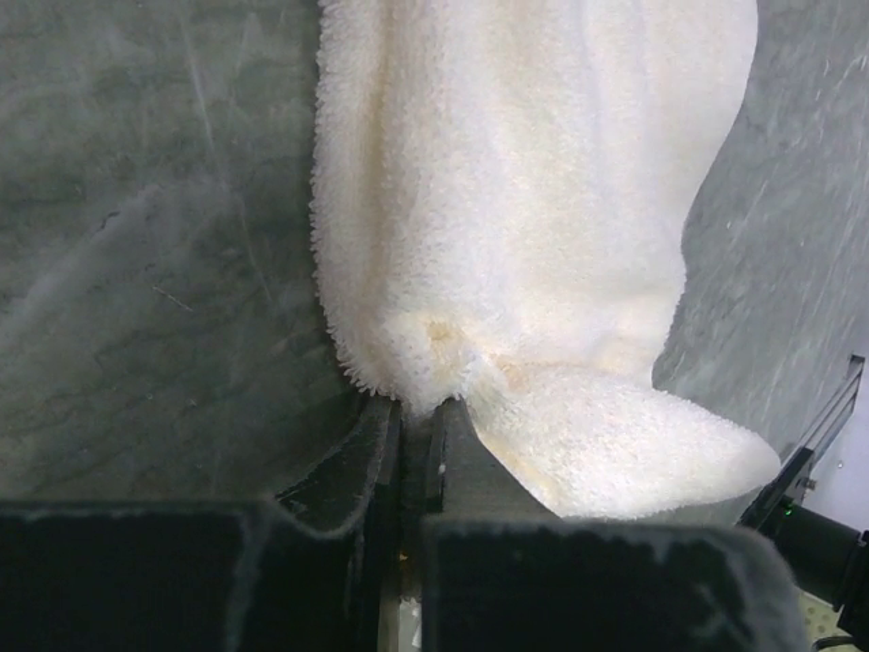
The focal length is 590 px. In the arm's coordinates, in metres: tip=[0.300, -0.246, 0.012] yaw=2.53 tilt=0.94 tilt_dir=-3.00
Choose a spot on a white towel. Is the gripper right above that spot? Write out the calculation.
White towel: at (525, 119)
Spot straight below the gripper: (400, 388)
Offset right in the image ~ 0.015 m
Offset up in the image ~ 0.067 m
Image right, in the arm's axes = (cos(yaw), sin(yaw)) = (cos(2.53), sin(2.53)) = (-0.819, 0.574)
Image up, in the arm's axes = (-sin(yaw), cos(yaw)) = (-0.574, -0.819)
Move = offset right * image right + offset up * image up = 0.015 * (-0.819, 0.574) + 0.067 * (-0.574, -0.819) = (-0.051, -0.046) m
Goal = tip + move = (0.300, -0.246) + (-0.051, -0.046) = (0.249, -0.292) m
Length of the move = sqrt((-0.051)**2 + (-0.046)**2) = 0.069 m
Lined up (within 0.02 m)? 0.069 >= 0.02, so no
